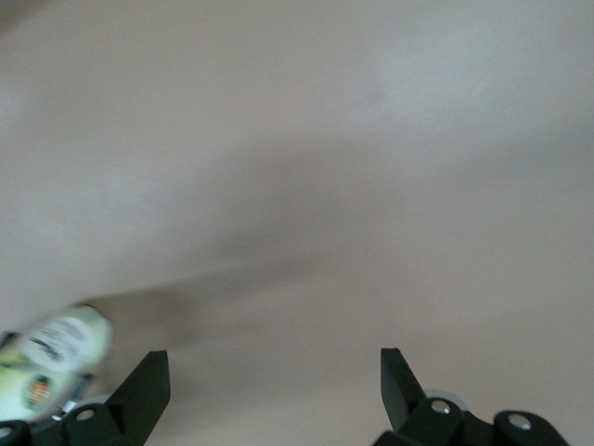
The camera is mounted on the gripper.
- How much distance separates the camera from the can at (x=46, y=362)? Roughly is fine.
- 35 centimeters
- Guess how far the point at (x=40, y=154) is from the lens. Roughly is fine.
- 40 centimeters
- What's the distance from my viewpoint to the point at (x=203, y=321)? Roughly is fine.
- 43 centimeters
- Which one's nearer, the point at (x=231, y=392) or the point at (x=58, y=416)?
- the point at (x=58, y=416)
- how far away is the point at (x=76, y=263) from the camera in this shot
Roughly is fine.
- 43 centimeters
- Guess how far the point at (x=566, y=160) is from the lens. Roughly is fine.
- 33 centimeters
- In this picture, how far from the camera is the point at (x=454, y=297)? Roughly is fine.
- 38 centimeters
